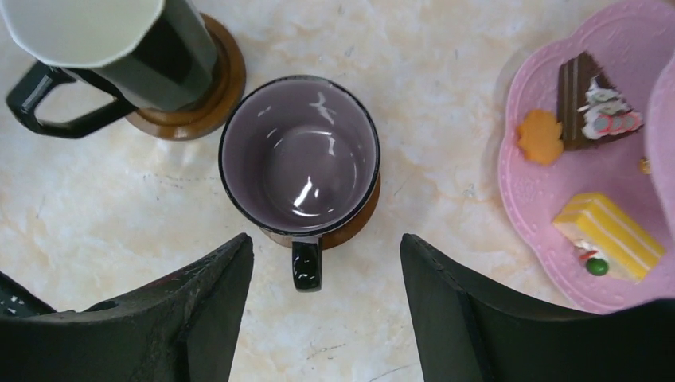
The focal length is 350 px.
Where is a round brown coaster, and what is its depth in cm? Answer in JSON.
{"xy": [184, 125], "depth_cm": 27.6}
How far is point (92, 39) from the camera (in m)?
0.167
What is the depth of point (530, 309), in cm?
6.9
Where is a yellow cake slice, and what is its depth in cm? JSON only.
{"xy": [591, 222], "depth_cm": 24.9}
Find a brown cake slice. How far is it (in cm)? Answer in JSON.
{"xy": [598, 118], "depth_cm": 24.5}
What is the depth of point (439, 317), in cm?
9.8
